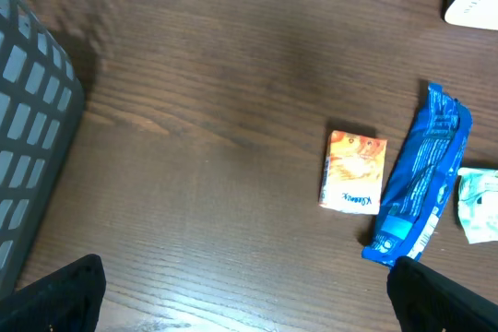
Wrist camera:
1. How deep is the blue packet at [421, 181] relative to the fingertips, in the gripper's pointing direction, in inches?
7.1
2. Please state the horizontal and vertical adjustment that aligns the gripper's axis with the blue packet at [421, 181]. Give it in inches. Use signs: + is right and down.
6.7, 2.6
